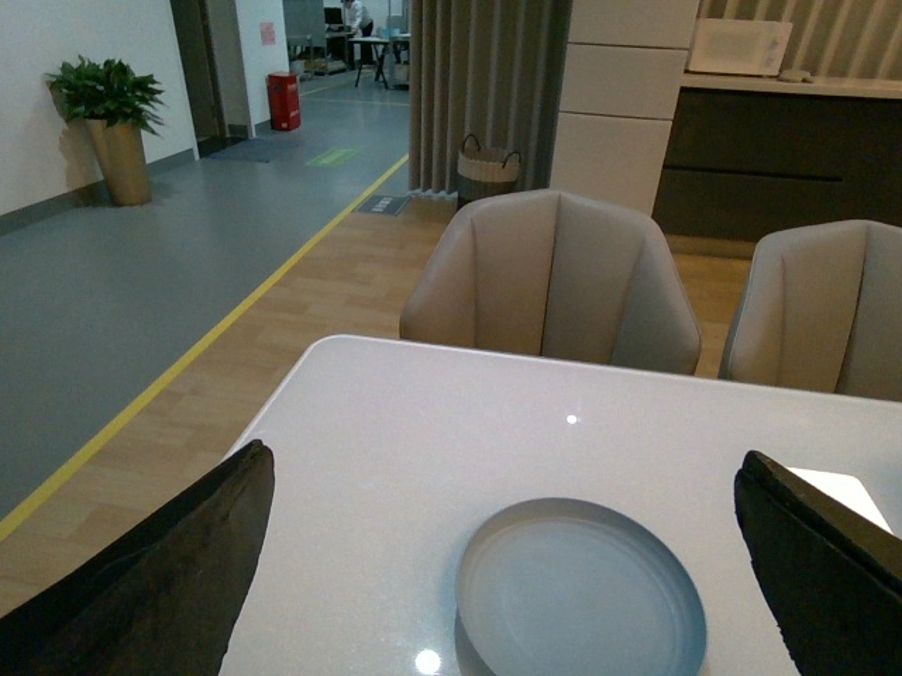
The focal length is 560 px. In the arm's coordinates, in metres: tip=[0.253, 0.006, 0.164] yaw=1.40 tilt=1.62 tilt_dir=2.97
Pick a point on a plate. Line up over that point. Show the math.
Plate: at (581, 593)
Spot straight below the gripper: below the image
Gap right in the image ~ 0.116 m
Gap up in the image ~ 0.246 m
Image right, in the arm's axes = (cos(yaw), sin(yaw)) = (cos(1.40), sin(1.40)) = (0.170, 0.985)
Image up, in the arm's axes = (-sin(yaw), cos(yaw)) = (-0.985, 0.170)
Move = gap right * image right + gap up * image up = 0.116 * (0.170, 0.985) + 0.246 * (-0.985, 0.170) = (-0.223, 0.156) m
Goal = tip + move = (0.253, 0.006) + (-0.223, 0.156) = (0.030, 0.162) m
Length of the move = sqrt((-0.223)**2 + 0.156**2) = 0.272 m
Lined up already (within 0.02 m)? 0.272 >= 0.02, so no
